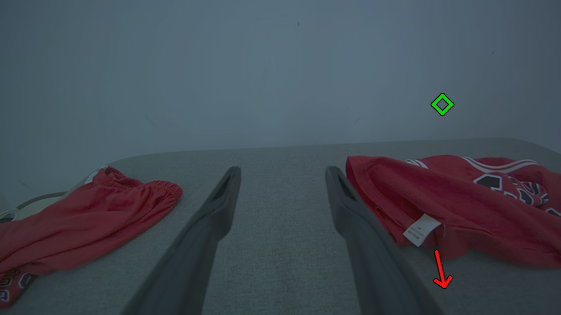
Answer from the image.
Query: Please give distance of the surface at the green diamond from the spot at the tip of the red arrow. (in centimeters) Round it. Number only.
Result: 60
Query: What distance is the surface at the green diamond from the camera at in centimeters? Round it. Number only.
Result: 62
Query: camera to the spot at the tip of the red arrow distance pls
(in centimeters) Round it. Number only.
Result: 19
